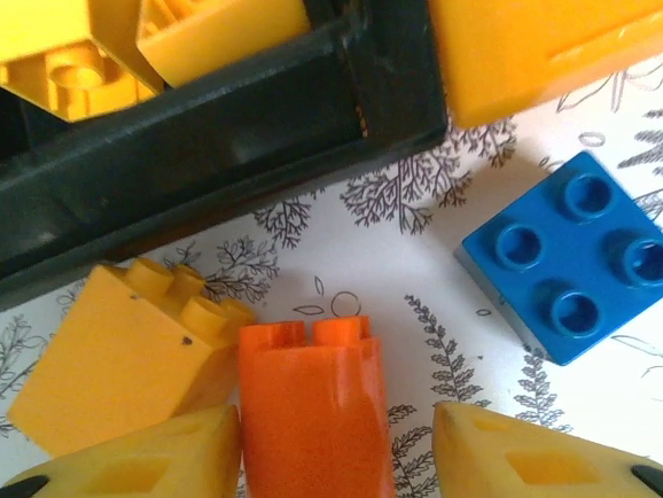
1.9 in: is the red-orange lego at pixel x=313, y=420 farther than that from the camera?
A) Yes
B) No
A)
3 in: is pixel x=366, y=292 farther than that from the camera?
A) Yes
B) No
A)
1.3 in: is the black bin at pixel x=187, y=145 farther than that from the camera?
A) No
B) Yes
B)
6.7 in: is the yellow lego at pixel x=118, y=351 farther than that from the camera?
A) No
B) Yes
A)
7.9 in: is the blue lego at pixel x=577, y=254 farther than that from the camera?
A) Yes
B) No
B)
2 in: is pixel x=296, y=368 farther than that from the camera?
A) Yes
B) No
A)
